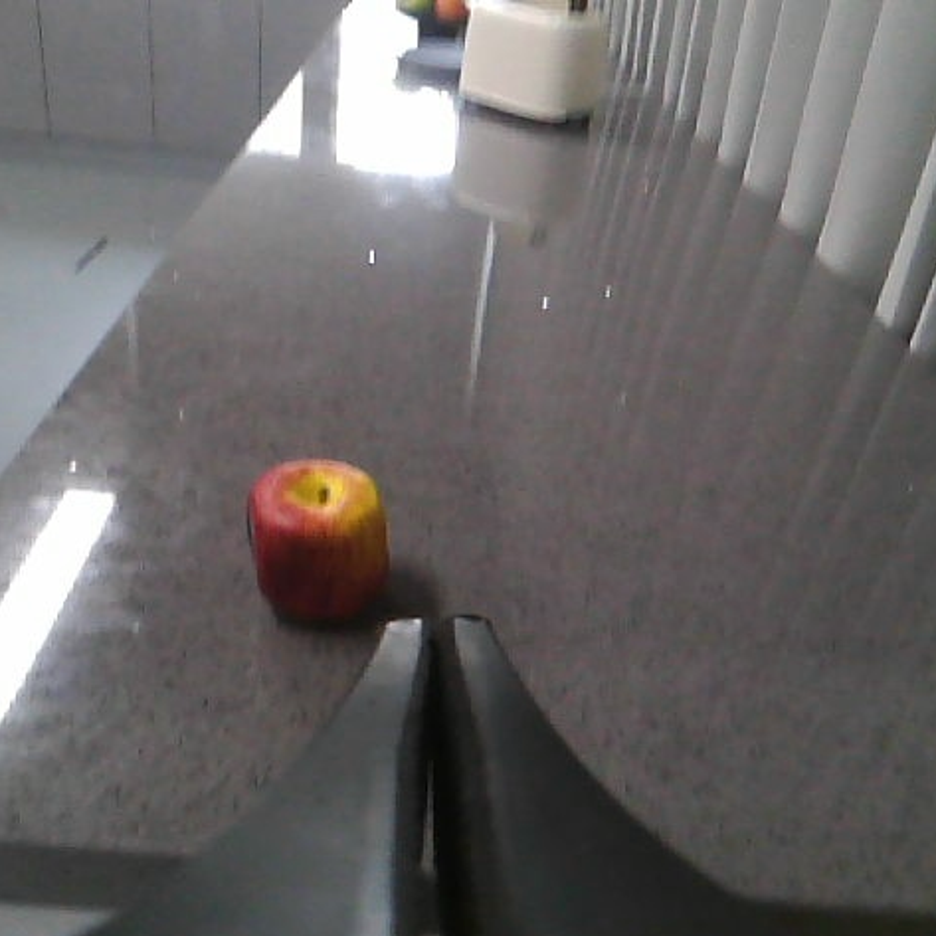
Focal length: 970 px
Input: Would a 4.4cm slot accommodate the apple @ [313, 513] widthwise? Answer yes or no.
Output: No.
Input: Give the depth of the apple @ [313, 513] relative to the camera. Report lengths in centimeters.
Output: 44.6
